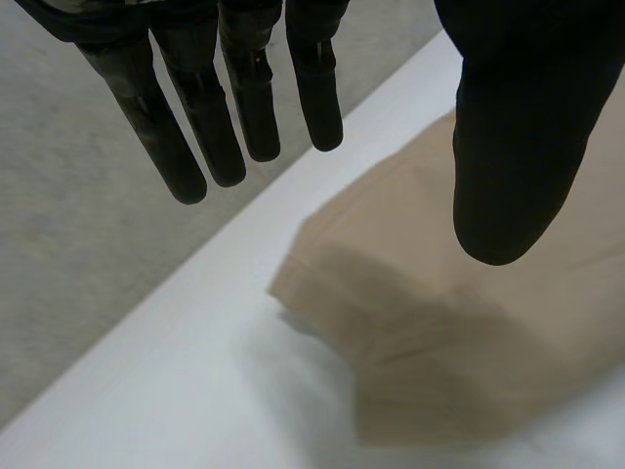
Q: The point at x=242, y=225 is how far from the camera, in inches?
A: Around 22.5 inches.
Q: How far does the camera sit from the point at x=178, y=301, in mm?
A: Around 498 millimeters.
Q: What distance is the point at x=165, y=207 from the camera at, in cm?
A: Around 56.7 centimeters.
